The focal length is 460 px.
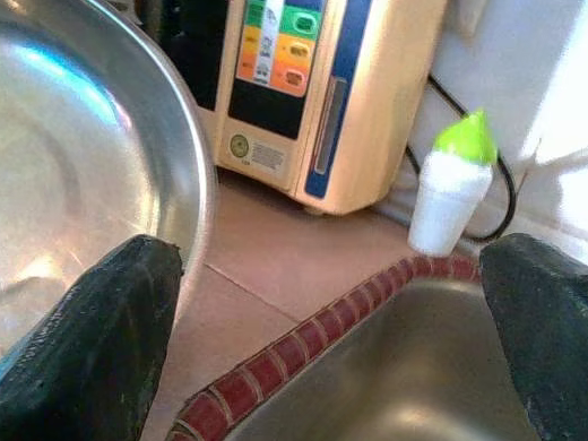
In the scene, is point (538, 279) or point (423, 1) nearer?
point (538, 279)

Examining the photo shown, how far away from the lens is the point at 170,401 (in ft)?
0.58

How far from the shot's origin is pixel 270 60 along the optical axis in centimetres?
34.1

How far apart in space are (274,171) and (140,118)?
17.8cm

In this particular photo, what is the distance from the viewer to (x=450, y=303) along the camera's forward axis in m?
0.36

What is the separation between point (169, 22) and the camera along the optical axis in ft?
1.29

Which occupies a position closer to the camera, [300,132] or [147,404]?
[147,404]

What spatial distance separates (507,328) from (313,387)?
16.8cm

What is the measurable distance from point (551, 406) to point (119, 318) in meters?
0.07

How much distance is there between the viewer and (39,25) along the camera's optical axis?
0.18 metres

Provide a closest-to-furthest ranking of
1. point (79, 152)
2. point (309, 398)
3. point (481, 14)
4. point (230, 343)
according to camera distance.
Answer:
1. point (79, 152)
2. point (230, 343)
3. point (309, 398)
4. point (481, 14)

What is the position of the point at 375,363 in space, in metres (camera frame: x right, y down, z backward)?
(0.060, 0.104, -0.329)

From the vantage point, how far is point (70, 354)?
59 millimetres

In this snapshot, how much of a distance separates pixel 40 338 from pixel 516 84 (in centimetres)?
43.2

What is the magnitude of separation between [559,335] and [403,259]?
280mm

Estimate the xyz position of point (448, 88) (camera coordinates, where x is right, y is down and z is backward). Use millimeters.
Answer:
(147, -125, -429)

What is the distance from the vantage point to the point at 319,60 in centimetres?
32.1

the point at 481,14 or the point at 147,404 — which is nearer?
the point at 147,404

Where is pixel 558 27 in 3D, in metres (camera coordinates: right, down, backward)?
(0.221, -0.162, -0.376)

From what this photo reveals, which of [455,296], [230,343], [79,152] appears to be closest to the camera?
[79,152]

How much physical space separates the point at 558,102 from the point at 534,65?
0.04m

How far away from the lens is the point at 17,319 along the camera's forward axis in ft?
0.53

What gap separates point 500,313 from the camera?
96mm
